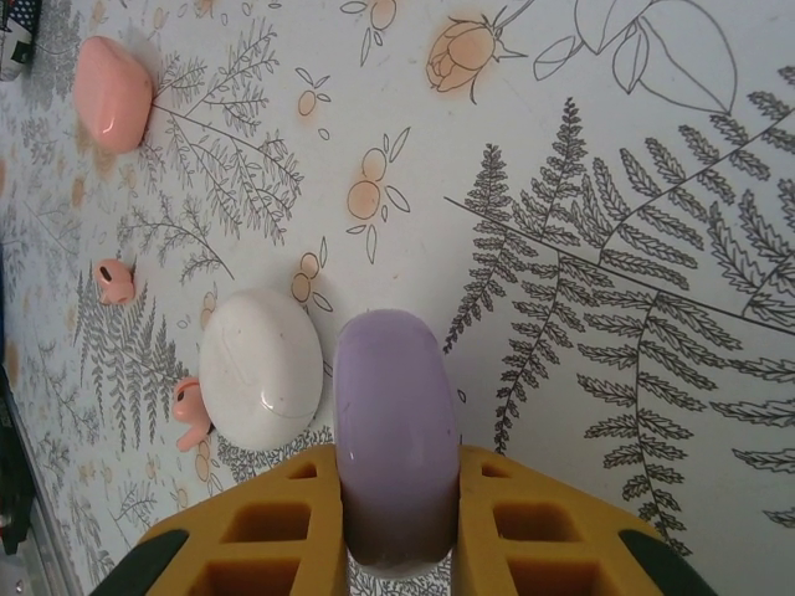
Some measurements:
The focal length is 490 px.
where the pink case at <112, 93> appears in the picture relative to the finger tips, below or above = above
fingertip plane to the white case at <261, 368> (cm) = 4.4
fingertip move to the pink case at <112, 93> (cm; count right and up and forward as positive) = (-13.0, 5.8, 16.8)
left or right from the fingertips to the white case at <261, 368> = left
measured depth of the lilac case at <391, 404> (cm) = 7.6
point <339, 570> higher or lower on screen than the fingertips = lower
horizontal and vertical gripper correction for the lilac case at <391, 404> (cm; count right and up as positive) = (-0.2, 2.4)
